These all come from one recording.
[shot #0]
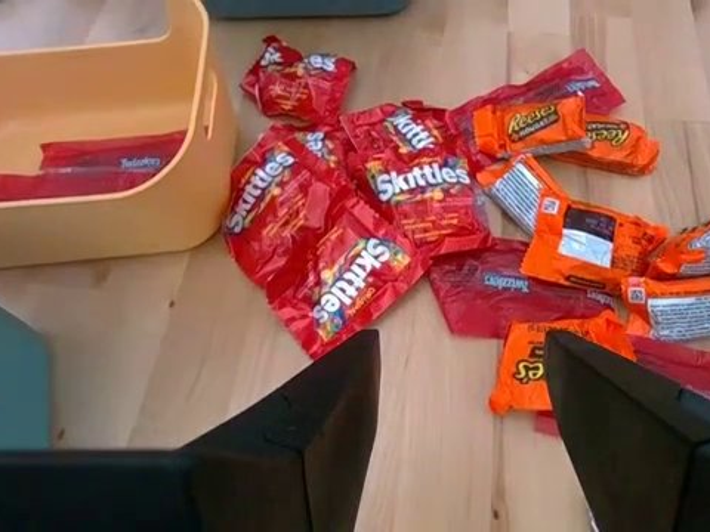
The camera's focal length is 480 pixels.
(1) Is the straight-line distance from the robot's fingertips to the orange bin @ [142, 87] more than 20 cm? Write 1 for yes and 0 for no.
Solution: 1
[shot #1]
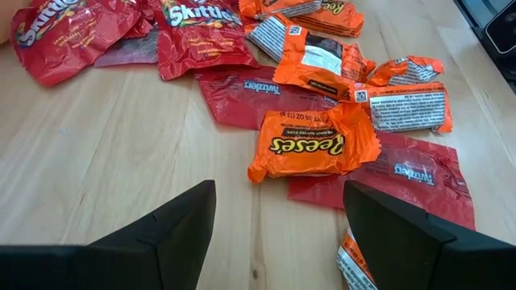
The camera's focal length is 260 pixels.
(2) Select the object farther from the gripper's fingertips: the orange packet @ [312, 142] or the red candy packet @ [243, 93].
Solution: red candy packet
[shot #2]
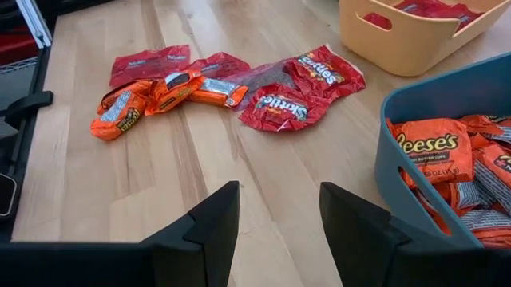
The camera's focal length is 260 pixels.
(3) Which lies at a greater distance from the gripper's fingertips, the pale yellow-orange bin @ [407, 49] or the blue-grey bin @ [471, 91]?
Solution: pale yellow-orange bin
